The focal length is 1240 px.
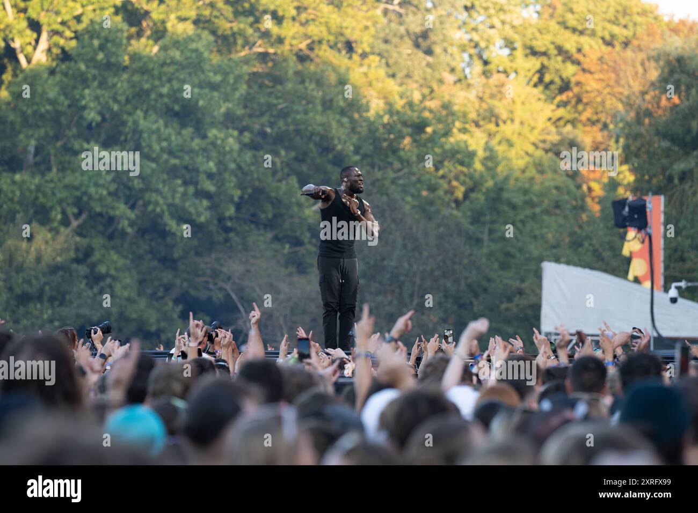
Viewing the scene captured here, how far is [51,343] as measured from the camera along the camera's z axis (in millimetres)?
5301

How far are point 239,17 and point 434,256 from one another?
10545 millimetres

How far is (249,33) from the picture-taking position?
39031mm

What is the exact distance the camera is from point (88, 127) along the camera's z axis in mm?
36156

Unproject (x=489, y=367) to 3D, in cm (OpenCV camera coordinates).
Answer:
(101, 80, 891)

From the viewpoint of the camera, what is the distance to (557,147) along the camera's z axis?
42.9 meters

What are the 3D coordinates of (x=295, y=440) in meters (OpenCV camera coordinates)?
(-0.17, 0.58, 3.88)

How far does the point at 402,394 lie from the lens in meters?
4.98

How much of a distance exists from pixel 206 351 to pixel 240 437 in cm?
722

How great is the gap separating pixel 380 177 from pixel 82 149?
9158mm

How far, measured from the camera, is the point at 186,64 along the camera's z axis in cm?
3522

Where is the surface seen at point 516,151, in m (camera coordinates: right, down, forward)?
(5.76, -3.62, 42.56)

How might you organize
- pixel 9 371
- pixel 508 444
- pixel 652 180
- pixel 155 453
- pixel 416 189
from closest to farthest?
pixel 508 444, pixel 155 453, pixel 9 371, pixel 652 180, pixel 416 189

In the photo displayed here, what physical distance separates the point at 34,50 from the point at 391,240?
12.2m

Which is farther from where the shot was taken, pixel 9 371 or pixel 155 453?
pixel 9 371

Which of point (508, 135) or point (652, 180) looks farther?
point (508, 135)

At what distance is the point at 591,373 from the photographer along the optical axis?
6.52 meters

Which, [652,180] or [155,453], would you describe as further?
[652,180]

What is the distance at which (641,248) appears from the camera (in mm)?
26938

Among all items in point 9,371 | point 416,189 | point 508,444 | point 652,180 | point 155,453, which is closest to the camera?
point 508,444

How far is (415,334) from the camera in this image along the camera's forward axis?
33625mm

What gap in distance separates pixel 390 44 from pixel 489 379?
37.7 meters

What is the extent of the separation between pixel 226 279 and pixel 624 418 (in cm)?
3103
